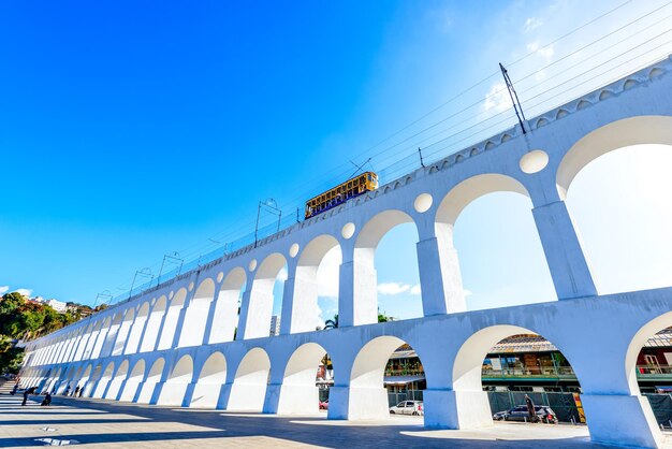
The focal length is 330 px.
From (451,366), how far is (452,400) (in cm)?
92

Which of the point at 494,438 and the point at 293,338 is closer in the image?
the point at 494,438

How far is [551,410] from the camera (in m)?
17.7

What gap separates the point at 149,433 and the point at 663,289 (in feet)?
43.8

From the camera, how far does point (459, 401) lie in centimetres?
985

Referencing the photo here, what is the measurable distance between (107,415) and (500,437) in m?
15.4

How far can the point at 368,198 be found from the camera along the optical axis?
1557 cm

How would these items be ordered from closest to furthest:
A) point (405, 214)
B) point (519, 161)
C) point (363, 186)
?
point (519, 161)
point (405, 214)
point (363, 186)

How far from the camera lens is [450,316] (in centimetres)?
1066

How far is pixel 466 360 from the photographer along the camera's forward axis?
34.1 feet

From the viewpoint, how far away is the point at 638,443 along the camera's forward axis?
714 cm

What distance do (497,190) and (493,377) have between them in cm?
2221

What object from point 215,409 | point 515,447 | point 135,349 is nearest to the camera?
point 515,447

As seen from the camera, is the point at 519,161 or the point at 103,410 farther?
the point at 103,410

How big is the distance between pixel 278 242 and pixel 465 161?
37.0 ft

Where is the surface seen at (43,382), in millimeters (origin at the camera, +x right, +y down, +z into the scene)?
(-37125, 20095, 42062)

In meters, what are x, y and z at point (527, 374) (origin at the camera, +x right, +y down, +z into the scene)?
(15.68, 12.26, 27.12)

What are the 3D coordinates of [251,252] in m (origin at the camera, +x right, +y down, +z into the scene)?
(-5.32, 1.80, 20.92)

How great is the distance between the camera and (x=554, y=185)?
399 inches

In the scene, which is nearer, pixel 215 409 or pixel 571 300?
pixel 571 300

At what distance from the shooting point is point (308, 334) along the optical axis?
14.9m

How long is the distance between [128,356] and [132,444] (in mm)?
24221

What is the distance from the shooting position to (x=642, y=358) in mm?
25234
